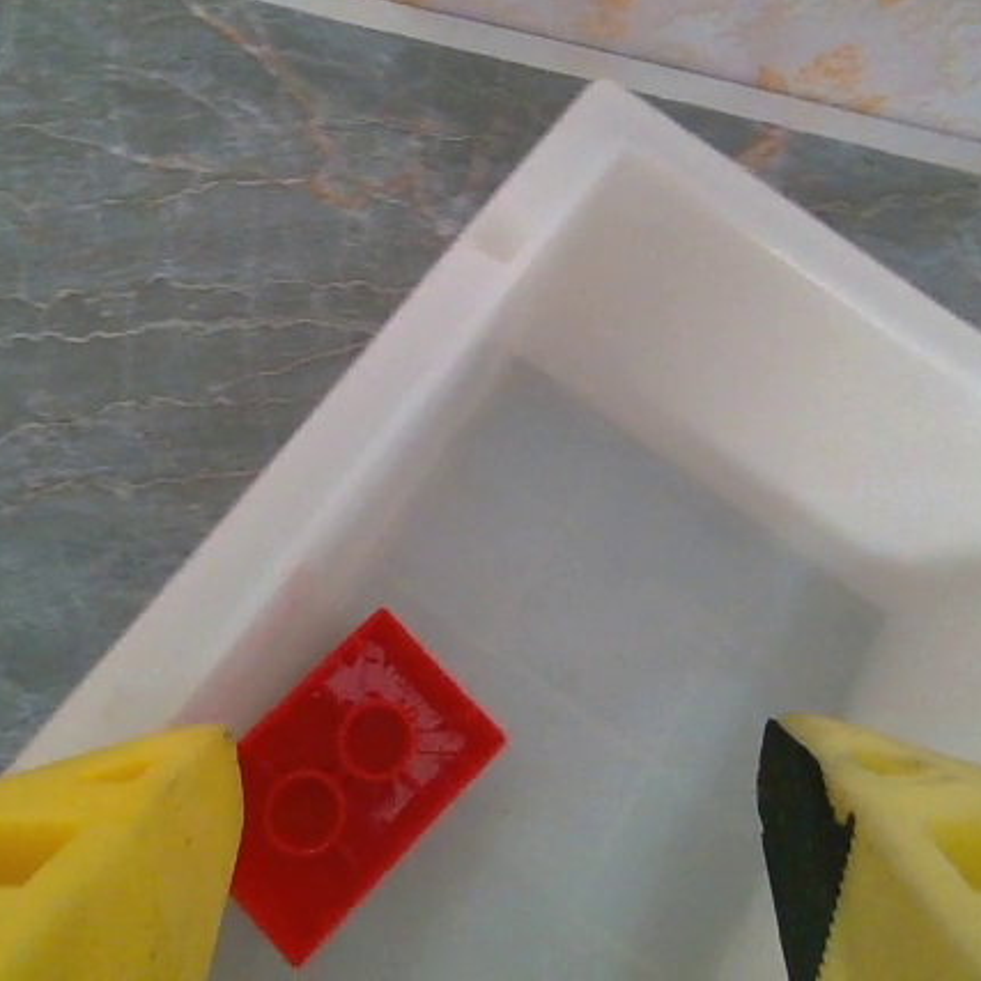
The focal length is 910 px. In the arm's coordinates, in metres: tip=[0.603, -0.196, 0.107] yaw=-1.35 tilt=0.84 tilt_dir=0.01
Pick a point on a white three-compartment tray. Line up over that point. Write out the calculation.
White three-compartment tray: pixel (681, 476)
Spot straight below the gripper: (431, 771)
Offset right in the image ≈ 0.060 m
Offset up in the image ≈ 0.060 m
Image right, in the arm's axes = (cos(yaw), sin(yaw)) = (cos(-1.35), sin(-1.35)) = (0.219, -0.976)
Image up, in the arm's axes = (-sin(yaw), cos(yaw)) = (0.976, 0.219)
Move = offset right × image right + offset up × image up = 0.060 × (0.219, -0.976) + 0.060 × (0.976, 0.219) = (0.072, -0.045) m
Goal = tip + move = (0.603, -0.196) + (0.072, -0.045) = (0.675, -0.241) m
Distance to move = √(0.072² + (-0.045)²) = 0.085 m
Lined up to begin with (within 0.02 m)? 0.085 ≥ 0.02, so no
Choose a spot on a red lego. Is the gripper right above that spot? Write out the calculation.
Red lego: pixel (352, 763)
Spot straight below the gripper: (431, 771)
Offset right in the image ≈ -0.011 m
Offset up in the image ≈ 0.001 m
Image right, in the arm's axes = (cos(yaw), sin(yaw)) = (cos(-1.35), sin(-1.35)) = (0.219, -0.976)
Image up, in the arm's axes = (-sin(yaw), cos(yaw)) = (0.976, 0.219)
Move = offset right × image right + offset up × image up = -0.011 × (0.219, -0.976) + 0.001 × (0.976, 0.219) = (-0.001, 0.011) m
Goal = tip + move = (0.603, -0.196) + (-0.001, 0.011) = (0.602, -0.185) m
Distance to move = √((-0.001)² + 0.011²) = 0.011 m
Lined up (within 0.02 m)? 0.011 < 0.02, so yes
